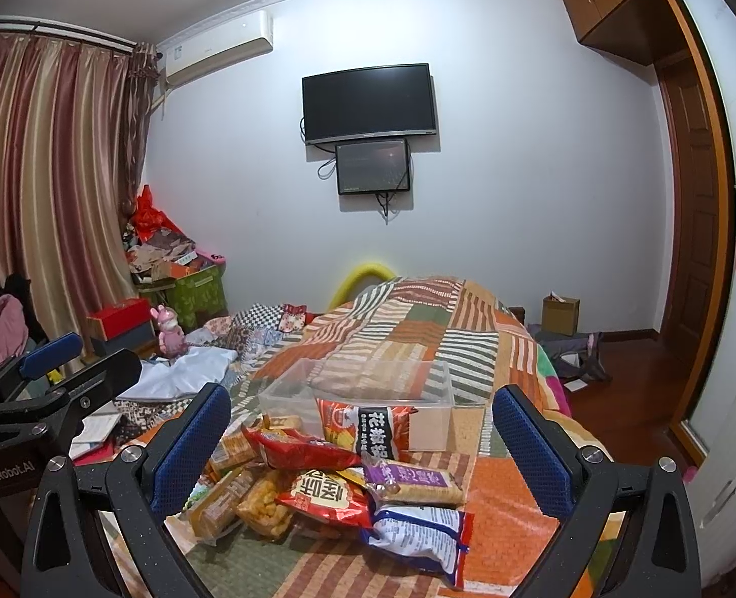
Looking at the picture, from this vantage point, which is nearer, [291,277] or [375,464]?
[375,464]

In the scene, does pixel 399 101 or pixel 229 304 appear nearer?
pixel 399 101

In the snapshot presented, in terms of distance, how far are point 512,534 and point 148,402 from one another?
93.8cm

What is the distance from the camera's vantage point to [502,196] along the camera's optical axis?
1.577 m

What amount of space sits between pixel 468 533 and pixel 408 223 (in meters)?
1.623

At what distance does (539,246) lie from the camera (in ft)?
5.327

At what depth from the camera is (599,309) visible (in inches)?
65.42

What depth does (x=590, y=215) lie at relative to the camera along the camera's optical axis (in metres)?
1.507

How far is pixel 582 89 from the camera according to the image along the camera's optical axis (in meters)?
1.264

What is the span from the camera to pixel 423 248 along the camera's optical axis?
1.741 metres

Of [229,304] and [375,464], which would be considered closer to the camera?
[375,464]

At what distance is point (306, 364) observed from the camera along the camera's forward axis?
0.555 metres

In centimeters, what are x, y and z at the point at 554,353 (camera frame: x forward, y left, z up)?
(139.9, -96.2, -27.7)

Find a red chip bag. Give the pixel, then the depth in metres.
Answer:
[364,424], 0.340 metres

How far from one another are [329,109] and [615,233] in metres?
1.886

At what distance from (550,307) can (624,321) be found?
0.882m

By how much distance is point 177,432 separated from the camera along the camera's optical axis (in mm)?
73

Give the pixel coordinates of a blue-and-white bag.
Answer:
[420, 528]

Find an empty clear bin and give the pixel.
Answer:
(440, 396)

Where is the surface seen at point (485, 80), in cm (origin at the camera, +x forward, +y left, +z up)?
(137.8, -68.0, 124.5)
